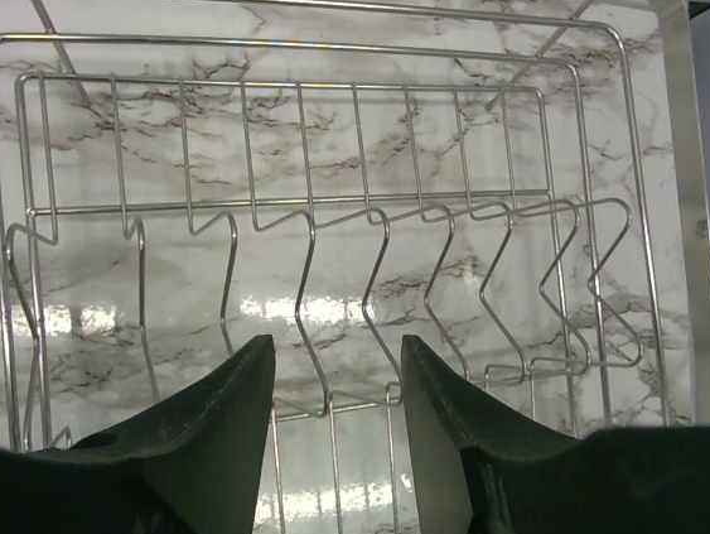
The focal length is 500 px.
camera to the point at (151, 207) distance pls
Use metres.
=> 0.239 m
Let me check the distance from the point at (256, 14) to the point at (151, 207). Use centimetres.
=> 13.0 cm
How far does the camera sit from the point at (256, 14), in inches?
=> 11.2 in
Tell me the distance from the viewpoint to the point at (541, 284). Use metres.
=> 0.321 m
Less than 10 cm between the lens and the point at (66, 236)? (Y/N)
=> N
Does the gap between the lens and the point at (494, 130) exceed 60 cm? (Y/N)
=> N
